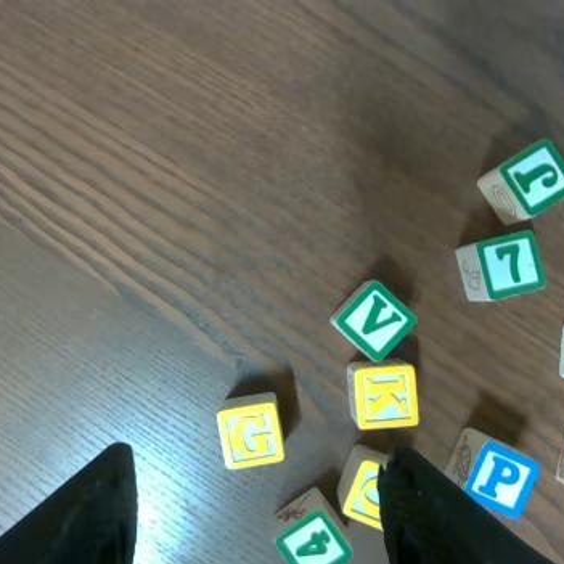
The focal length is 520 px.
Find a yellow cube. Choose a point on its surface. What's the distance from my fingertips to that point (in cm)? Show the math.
Where the fingertips would meet: pixel (248, 474), depth ≈ 9.5 cm
Yellow cube: pixel (248, 415), depth ≈ 26.1 cm
Ahead = object depth - fingertip depth = 26.1 - 9.5 = 16.6 cm
Right of the fingertips ≈ -0.2 cm
Down from the fingertips ≈ 2.9 cm
Straight-line distance = sqrt(ahead^2 + right^2 + down^2) = sqrt(16.6^2 + (-0.2)^2 + 2.9^2) = 16.9 cm
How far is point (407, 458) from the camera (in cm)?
8.5
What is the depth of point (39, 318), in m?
0.298
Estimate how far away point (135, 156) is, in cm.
29.7
